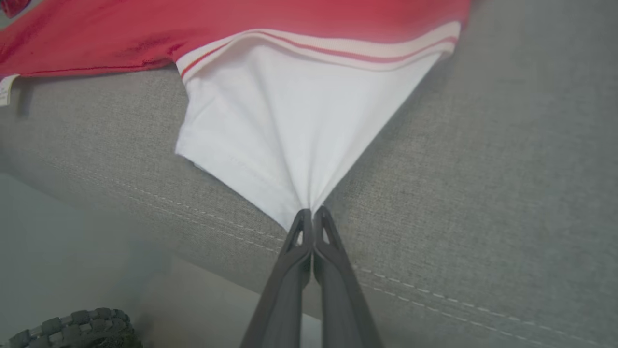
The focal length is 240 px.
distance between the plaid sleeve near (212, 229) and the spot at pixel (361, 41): Not in view
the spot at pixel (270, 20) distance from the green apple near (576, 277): Not visible
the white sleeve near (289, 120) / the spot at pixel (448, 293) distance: 10.4 centimeters
